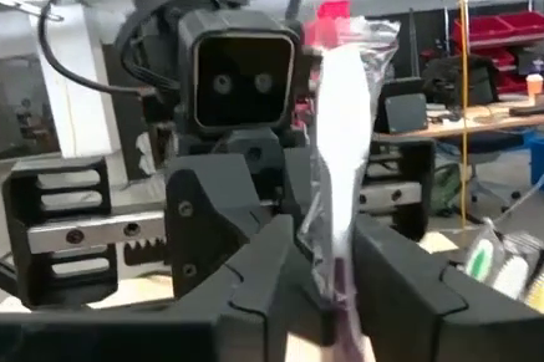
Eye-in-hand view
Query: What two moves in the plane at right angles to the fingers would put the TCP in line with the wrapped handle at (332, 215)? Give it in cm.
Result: 0.2 centimetres to the right, 0.7 centimetres up.
